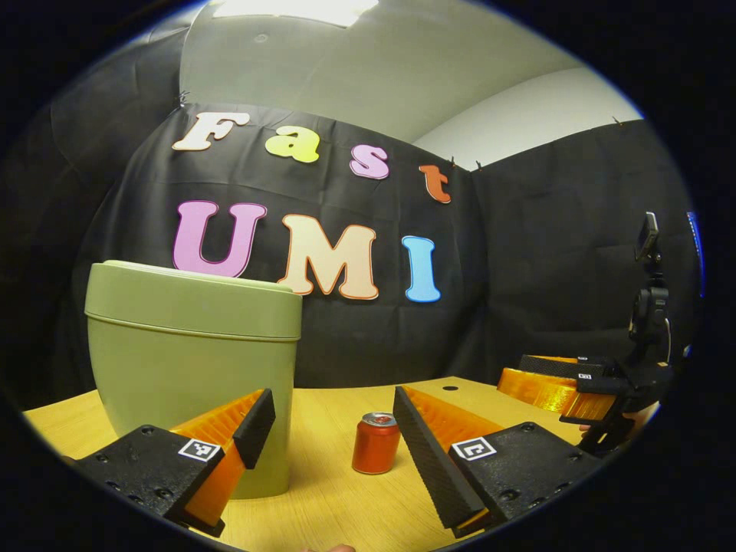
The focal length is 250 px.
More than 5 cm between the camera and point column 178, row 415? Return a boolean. True
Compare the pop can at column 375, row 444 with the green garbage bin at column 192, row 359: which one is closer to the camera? The green garbage bin
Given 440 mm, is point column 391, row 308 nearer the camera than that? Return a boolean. False
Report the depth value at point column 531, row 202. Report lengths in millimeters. About 870 mm
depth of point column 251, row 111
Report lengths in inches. About 29.3 in
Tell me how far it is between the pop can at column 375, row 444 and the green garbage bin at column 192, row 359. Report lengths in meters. About 0.237 m
